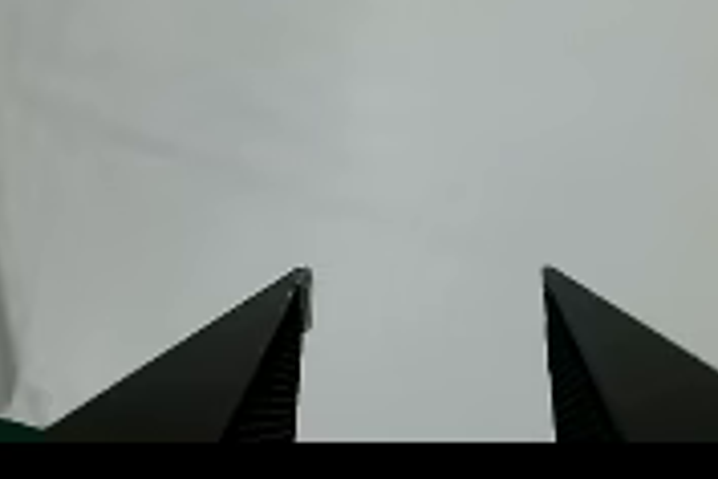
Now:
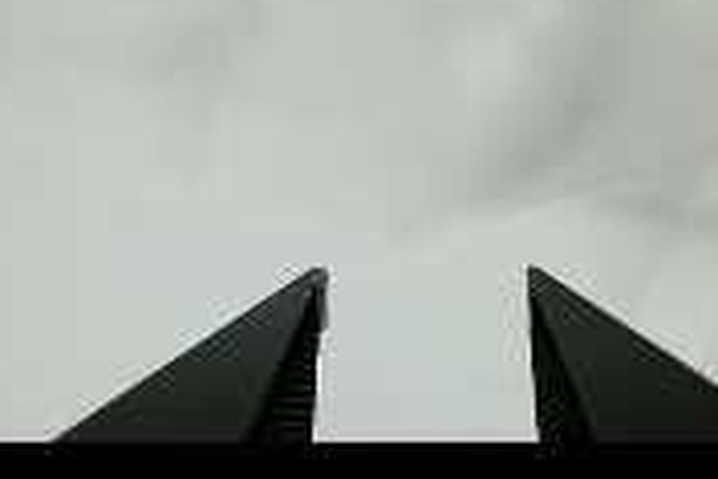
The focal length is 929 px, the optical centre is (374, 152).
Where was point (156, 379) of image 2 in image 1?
on the gripper
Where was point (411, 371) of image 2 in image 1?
[582, 196]
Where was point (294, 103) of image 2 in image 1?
out of view
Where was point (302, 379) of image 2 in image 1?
on the gripper
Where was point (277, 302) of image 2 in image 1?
on the gripper
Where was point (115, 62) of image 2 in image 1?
out of view
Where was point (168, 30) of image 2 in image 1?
out of view
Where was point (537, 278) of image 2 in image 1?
on the gripper
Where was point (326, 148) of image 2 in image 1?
out of view
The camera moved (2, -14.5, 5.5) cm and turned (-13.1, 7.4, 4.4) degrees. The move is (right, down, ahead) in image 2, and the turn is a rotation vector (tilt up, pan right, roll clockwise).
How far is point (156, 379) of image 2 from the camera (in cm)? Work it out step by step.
In image 1: it moves with the camera, so can't triangulate
Depth: about 12.2 cm
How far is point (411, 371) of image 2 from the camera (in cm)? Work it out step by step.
In image 1: (582, 196)
Lens distortion: small
Corrected for the turn = (582, 196) rotated by (13.1, -7.4, -4.4) degrees = (455, -29)
Shift in y = -29 - 371 = -400 px
Pixels from centre = -29 - 152 = -181 px
Depth = (focal length * move down - pixels from centre * move ahead) / shift = (929 * (-14.5) - (-181) * 5.5) / (-400) = (-13470.5 - (-995.5)) / (-400) = -12475 / (-400) = 31.2 cm
